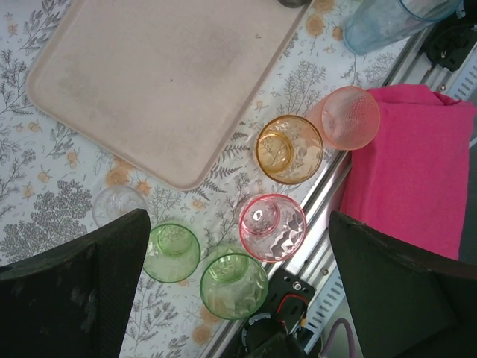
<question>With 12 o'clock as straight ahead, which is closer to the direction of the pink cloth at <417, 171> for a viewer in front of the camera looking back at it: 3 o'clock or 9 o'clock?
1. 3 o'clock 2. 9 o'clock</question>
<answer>2</answer>
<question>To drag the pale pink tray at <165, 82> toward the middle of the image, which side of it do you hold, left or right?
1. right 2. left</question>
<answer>1</answer>
